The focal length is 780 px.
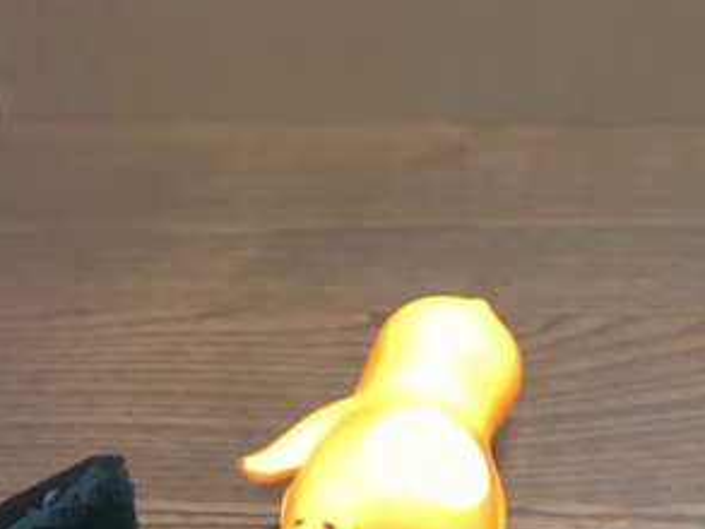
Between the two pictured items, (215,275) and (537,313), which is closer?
(537,313)

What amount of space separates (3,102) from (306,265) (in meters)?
0.362

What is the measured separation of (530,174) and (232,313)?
0.224 m

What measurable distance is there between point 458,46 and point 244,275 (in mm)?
246

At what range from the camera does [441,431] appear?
0.247m

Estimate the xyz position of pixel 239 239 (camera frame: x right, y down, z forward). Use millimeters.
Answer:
(-65, -16, 492)

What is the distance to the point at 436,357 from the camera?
0.284 meters

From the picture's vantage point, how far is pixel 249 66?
62.0 centimetres

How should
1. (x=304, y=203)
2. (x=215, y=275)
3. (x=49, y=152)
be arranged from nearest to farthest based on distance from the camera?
(x=215, y=275) → (x=304, y=203) → (x=49, y=152)

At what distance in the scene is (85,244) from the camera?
0.509 m

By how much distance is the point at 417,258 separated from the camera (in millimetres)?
454

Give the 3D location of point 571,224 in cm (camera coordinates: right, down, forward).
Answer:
(13.4, -2.4, 46.6)

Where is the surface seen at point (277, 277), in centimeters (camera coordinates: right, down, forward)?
(-3.9, 0.7, 45.3)

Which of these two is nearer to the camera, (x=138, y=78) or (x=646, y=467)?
(x=646, y=467)

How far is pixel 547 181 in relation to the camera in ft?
1.686

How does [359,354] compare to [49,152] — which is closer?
[359,354]

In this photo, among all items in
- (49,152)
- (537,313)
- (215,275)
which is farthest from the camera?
(49,152)

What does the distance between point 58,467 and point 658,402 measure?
252mm

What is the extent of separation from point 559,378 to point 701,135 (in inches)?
11.68

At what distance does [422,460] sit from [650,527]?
0.107m

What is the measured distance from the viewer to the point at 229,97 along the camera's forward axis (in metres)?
0.639

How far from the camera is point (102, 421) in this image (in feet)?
1.218

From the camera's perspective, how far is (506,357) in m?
0.294
